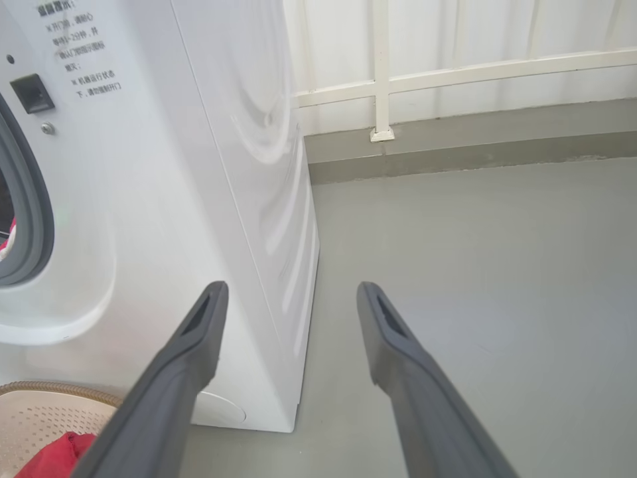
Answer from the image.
<question>Report the depth value at the white railing at pixel (454, 70). Measure in inches. No need to be exact. If it isn't there, say 'NOT_FOUND'.</question>
<answer>33 in</answer>
<question>Measured from the camera, is point (42, 111) farther than point (248, 452)?</question>
<answer>No</answer>
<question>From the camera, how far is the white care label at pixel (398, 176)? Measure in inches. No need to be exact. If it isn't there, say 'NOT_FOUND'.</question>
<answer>NOT_FOUND</answer>
<question>How far is point (600, 416) from where the picture was taken? Measure in inches. No need to be exact.</question>
<answer>16 in</answer>
